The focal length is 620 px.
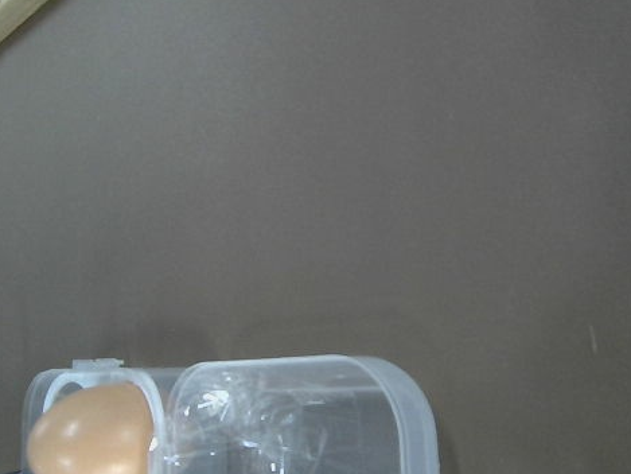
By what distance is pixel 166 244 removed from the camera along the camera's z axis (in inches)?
11.61

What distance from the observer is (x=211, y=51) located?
0.931 ft

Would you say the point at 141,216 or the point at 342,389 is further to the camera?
the point at 141,216

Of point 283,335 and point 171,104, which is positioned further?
point 171,104

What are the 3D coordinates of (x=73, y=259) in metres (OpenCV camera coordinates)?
(-0.133, 0.012, 0.352)

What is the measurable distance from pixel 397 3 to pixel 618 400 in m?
0.146

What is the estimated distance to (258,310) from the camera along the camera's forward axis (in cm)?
24.8

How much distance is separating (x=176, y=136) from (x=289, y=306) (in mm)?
109

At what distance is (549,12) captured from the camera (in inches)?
6.98

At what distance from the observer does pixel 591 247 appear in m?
0.163

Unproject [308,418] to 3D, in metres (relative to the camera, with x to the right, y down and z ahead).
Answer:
(-0.002, 0.064, 0.217)

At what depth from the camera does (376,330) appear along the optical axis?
0.684ft

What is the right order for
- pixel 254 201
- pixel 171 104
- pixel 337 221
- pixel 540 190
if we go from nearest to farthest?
pixel 540 190
pixel 337 221
pixel 254 201
pixel 171 104

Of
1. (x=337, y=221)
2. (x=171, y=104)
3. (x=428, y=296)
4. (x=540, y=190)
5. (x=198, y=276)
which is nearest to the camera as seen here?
(x=540, y=190)

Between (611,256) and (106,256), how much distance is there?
0.251 metres

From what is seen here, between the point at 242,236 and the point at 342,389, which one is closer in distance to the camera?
the point at 342,389

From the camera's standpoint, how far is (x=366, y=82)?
0.727ft

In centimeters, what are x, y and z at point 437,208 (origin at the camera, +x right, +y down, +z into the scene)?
(3.9, -0.9, 19.7)

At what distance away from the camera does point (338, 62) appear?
0.759 ft

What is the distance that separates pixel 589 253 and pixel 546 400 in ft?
0.138

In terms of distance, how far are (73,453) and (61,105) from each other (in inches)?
8.89

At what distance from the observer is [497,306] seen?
0.180 meters

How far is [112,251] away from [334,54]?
0.531 ft
